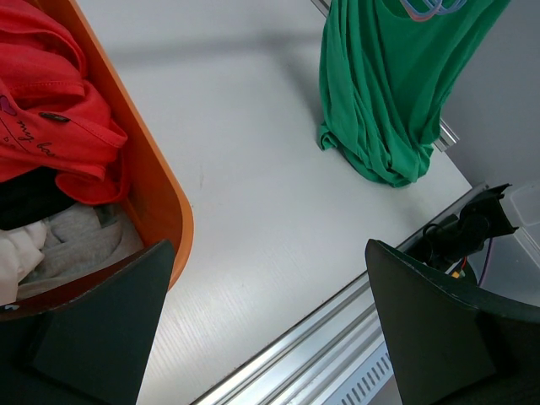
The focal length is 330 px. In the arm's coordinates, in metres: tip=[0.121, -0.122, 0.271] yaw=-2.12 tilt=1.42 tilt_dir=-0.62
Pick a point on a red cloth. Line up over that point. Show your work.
Red cloth: pixel (42, 59)
Where the gripper would land: (172, 333)
Gap right in the image ≈ -0.149 m
Gap up in the image ≈ 0.163 m
Image right, in the arm's axes = (cos(yaw), sin(yaw)) = (cos(-2.12), sin(-2.12)) = (-0.522, -0.853)
Image up, in the arm's axes = (-sin(yaw), cos(yaw)) = (0.853, -0.522)
Move = gap right × image right + gap up × image up = -0.149 × (-0.522, -0.853) + 0.163 × (0.853, -0.522) = (0.217, 0.042) m
Target = tip + move = (0.121, -0.122) + (0.217, 0.042) = (0.338, -0.080) m
Length of the move = √(0.217² + 0.042²) = 0.221 m
Already lined up (within 0.02 m)? 0.221 ≥ 0.02, so no
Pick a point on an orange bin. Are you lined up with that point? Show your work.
Orange bin: pixel (158, 207)
Where the gripper would land: (172, 333)
Gap right in the image ≈ -0.044 m
Gap up in the image ≈ 0.086 m
Image right, in the arm's axes = (cos(yaw), sin(yaw)) = (cos(-2.12), sin(-2.12)) = (-0.522, -0.853)
Image up, in the arm's axes = (-sin(yaw), cos(yaw)) = (0.853, -0.522)
Move = gap right × image right + gap up × image up = -0.044 × (-0.522, -0.853) + 0.086 × (0.853, -0.522) = (0.096, -0.007) m
Target = tip + move = (0.121, -0.122) + (0.096, -0.007) = (0.217, -0.129) m
Length of the move = √(0.096² + (-0.007)²) = 0.096 m
Lined up (within 0.02 m)? 0.096 ≥ 0.02, so no
